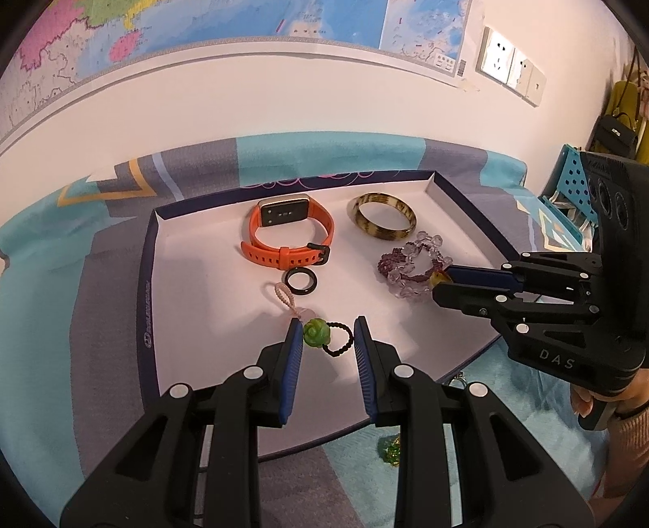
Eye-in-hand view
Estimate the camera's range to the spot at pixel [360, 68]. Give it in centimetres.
22.1 cm
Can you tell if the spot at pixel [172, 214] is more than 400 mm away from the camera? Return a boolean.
False
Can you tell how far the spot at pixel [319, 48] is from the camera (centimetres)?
19.1 cm
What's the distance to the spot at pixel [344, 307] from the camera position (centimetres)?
16.4 cm
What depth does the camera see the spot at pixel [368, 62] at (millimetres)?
217 mm
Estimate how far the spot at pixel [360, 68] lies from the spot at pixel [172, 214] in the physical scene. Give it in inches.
9.8 in
